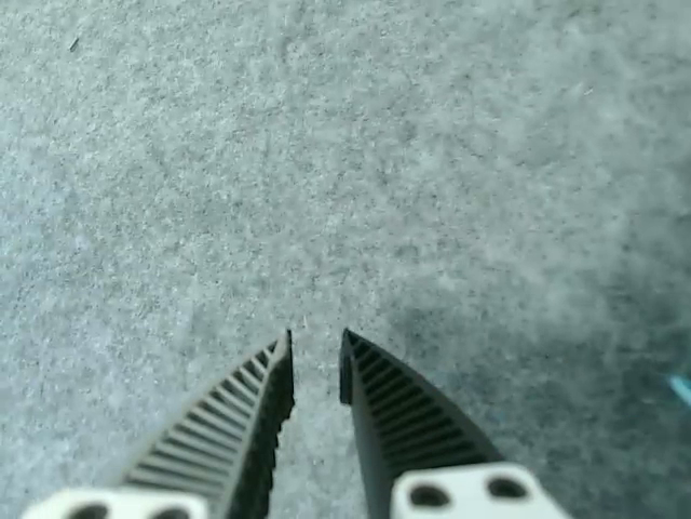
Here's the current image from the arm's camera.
Checking: how far is the surface at x=564, y=304 from my camera right now? A rough figure will do. Don't use digits. Fifteen centimetres
the depth at the surface at x=681, y=304? A rough figure will do. Don't use digits. Thirteen centimetres
Give me the depth of the surface at x=582, y=307. A rough figure will do. Don't use digits. Fourteen centimetres
Quick one: depth of the surface at x=631, y=71? A rough figure will do. Don't use digits. Fifteen centimetres
